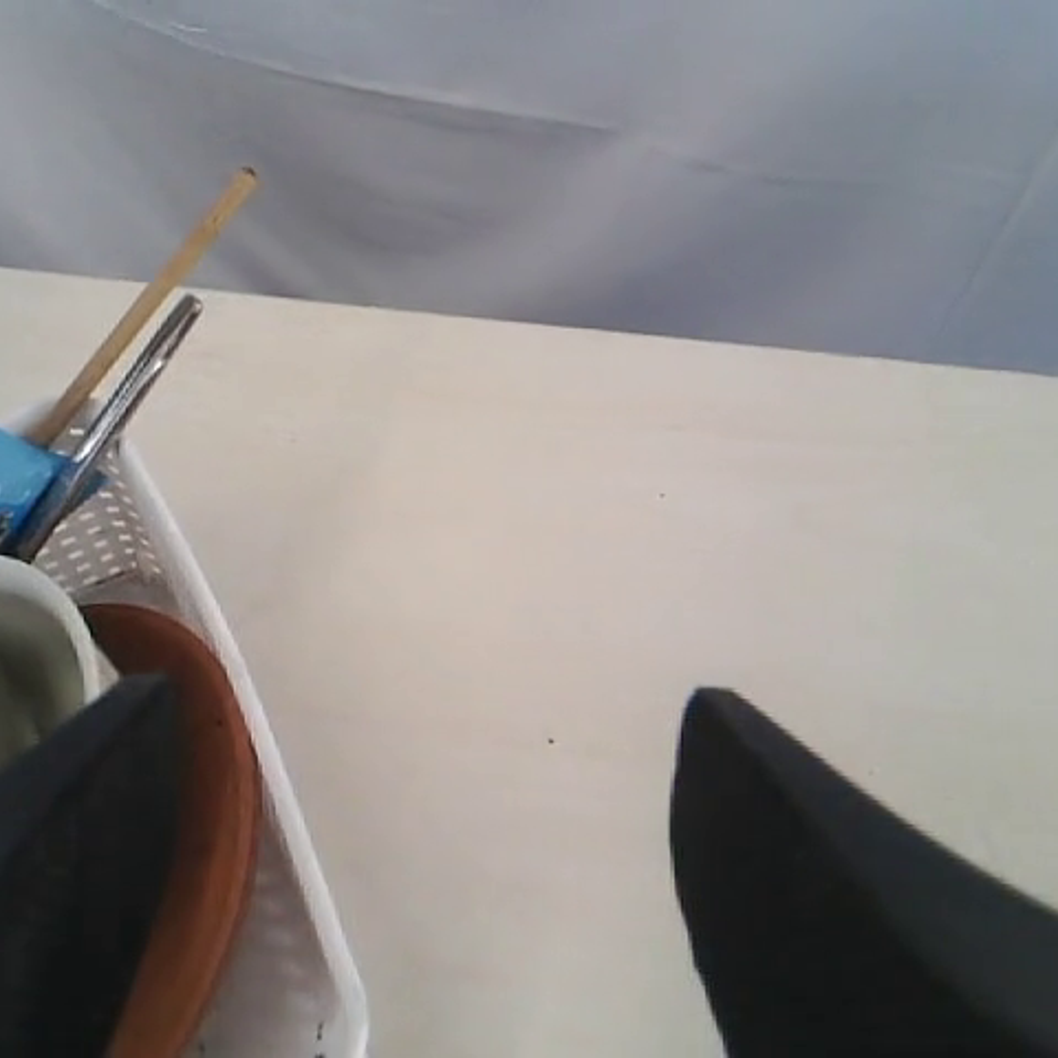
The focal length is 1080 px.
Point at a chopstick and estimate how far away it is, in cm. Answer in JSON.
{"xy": [188, 254], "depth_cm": 31.1}
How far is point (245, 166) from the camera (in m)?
0.80
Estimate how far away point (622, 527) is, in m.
0.38
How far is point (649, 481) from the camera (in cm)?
39.2
